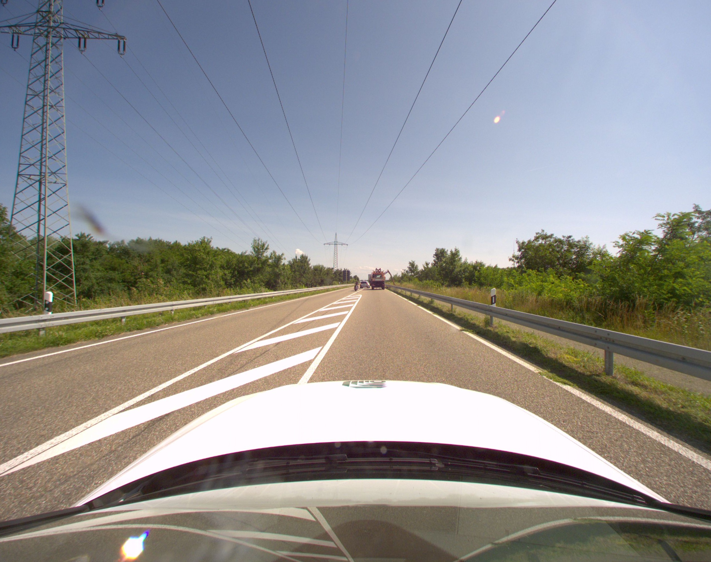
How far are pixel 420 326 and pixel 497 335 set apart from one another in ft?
8.00

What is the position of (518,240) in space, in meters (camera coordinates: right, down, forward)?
(16.50, -4.03, 27.85)

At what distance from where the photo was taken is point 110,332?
764 centimetres

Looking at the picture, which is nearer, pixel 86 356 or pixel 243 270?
pixel 86 356

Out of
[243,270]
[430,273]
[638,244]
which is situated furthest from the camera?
[430,273]

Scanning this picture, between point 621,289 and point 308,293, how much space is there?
24.7 m

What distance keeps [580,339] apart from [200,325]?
10.8 m

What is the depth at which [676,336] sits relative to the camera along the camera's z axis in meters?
6.04

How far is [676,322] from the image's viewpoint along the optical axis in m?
6.75

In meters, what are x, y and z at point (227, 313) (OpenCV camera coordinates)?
(-6.42, 1.64, 12.83)

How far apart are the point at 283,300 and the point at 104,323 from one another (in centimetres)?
1318

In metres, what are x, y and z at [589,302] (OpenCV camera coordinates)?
(7.86, 0.77, 9.15)

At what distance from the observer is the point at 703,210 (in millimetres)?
14112

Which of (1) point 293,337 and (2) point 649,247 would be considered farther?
(2) point 649,247

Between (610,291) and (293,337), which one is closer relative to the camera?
(293,337)

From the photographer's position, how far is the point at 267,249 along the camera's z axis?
2902cm

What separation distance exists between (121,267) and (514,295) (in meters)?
71.5

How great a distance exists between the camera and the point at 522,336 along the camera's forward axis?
6684 millimetres

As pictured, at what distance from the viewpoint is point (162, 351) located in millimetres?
5914

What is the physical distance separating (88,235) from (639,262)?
6348 centimetres

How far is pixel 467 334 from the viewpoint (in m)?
7.28

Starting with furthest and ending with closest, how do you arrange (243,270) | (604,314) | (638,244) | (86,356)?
(243,270)
(638,244)
(604,314)
(86,356)

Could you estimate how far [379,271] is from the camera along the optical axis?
48.5 m
